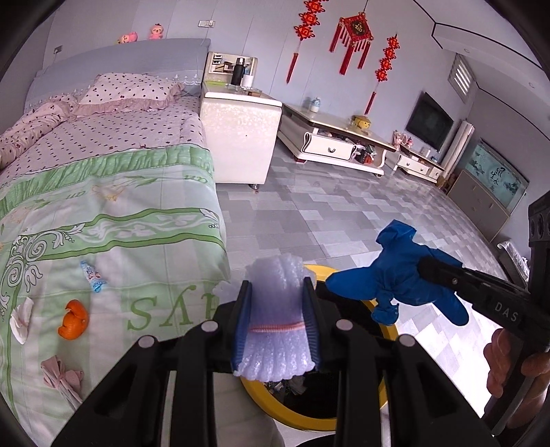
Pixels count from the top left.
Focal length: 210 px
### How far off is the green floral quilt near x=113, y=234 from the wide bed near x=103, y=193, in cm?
~17.3 centimeters.

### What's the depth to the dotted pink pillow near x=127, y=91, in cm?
~92.5 centimeters.

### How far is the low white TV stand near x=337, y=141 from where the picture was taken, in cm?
~187.8 centimeters.

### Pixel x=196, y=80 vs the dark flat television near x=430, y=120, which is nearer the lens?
Pixel x=196, y=80.

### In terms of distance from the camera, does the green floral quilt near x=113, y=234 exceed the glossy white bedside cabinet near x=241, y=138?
No.

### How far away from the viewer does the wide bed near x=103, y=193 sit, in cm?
~39.0 centimeters.

